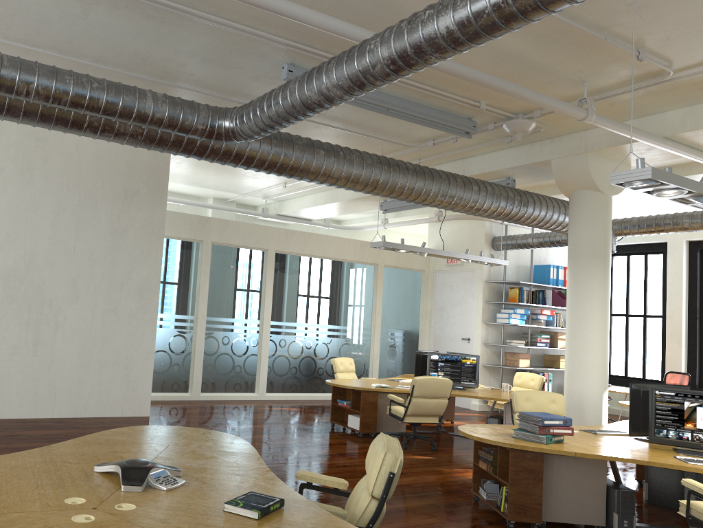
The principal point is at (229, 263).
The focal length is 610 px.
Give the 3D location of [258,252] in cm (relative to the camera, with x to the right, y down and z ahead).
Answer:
(58, -23, 1237)

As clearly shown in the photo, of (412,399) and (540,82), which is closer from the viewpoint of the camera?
(540,82)

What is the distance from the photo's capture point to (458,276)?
1379 centimetres

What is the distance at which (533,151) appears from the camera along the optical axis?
8752 millimetres

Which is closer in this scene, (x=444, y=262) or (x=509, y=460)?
(x=509, y=460)

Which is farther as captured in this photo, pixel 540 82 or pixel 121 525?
pixel 540 82

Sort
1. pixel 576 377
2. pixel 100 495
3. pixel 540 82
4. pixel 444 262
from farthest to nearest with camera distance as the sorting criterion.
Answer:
1. pixel 444 262
2. pixel 576 377
3. pixel 540 82
4. pixel 100 495

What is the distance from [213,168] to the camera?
1181 cm

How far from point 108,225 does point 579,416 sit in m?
7.09

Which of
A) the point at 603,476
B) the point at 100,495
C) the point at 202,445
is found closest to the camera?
the point at 100,495

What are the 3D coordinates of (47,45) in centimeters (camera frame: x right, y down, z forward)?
(-199, -238, 666)

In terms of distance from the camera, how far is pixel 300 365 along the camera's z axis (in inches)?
502

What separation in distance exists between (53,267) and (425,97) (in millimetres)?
5546

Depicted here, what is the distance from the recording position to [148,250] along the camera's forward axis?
954cm

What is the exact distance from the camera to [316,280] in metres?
13.0

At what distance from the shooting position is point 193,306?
38.2 feet

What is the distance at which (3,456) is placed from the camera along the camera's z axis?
11.8ft

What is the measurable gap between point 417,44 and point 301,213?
10530 millimetres

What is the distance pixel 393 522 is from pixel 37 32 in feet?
19.2

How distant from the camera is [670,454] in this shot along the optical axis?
17.3 feet

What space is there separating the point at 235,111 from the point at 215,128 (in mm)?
258

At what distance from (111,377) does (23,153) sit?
3510 millimetres

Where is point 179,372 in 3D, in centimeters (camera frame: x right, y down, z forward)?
(-95, 205, 1145)
